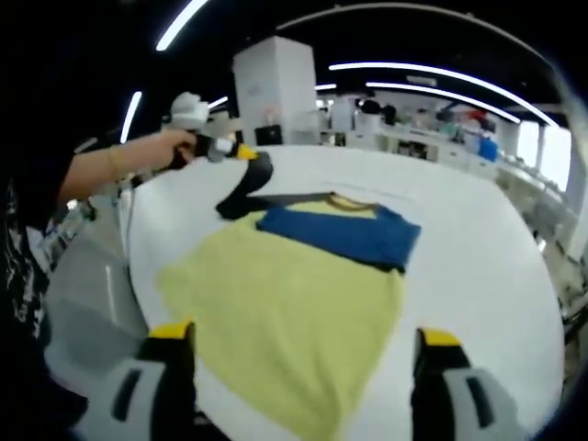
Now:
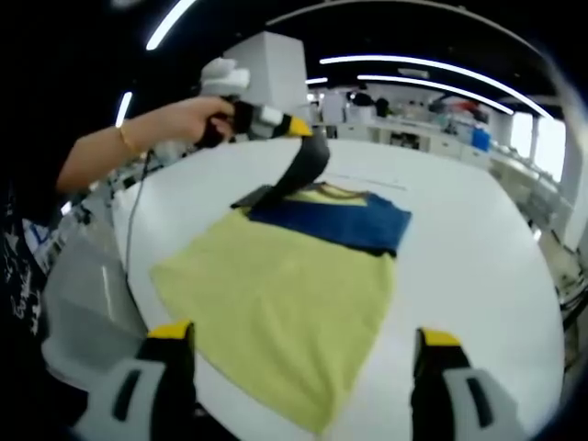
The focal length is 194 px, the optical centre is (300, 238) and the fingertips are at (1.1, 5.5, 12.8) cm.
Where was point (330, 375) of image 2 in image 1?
[336, 390]
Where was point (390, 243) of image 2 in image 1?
[399, 258]
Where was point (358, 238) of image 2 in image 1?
[367, 252]
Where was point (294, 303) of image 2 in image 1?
[300, 315]
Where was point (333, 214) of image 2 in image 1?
[342, 226]
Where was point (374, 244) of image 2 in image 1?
[382, 259]
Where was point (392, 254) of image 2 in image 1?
[401, 270]
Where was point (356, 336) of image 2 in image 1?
[362, 350]
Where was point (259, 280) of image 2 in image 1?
[265, 291]
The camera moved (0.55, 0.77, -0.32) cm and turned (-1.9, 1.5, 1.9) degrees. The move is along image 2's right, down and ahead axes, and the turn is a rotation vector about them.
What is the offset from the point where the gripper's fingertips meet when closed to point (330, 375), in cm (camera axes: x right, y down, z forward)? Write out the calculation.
Same point in image 1: (336, 390)
Lens distortion: too large to triangulate
Depth ≈ 14.9 cm
Right of the camera ≈ 2.8 cm
Down from the camera ≈ 13.0 cm
From the fingertips = (right, down, depth) − fingertips = (2.8, 13.0, 14.9) − (1.1, 5.5, 12.8) = (1.7, 7.5, 2.1) cm
If I closed now, would that point be between the fingertips? no
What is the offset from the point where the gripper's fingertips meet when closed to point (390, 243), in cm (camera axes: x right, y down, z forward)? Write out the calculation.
Same point in image 1: (399, 258)
Lens distortion: small
Without the rotation = (399, 258) rotated by (1.9, -1.5, -1.9) degrees = (393, 248)
Shift in y = 248 − 243 = 5 px, too small to triangulate
Depth ≈ 27.6 cm
Right of the camera ≈ 13.9 cm
Down from the camera ≈ 0.6 cm
From the fingertips = (right, down, depth) − fingertips = (13.9, 0.6, 27.6) − (1.1, 5.5, 12.8) = (12.8, -4.9, 14.8) cm
If I closed now, would that point be between the fingertips? no
